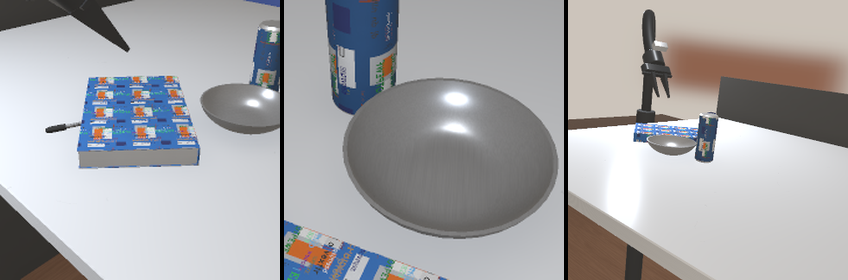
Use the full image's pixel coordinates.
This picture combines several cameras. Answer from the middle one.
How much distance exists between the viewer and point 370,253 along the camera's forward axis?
30.8 cm

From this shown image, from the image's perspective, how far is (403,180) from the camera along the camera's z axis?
15.01 inches

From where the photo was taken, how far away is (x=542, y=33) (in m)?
0.530

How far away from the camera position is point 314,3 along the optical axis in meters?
0.543
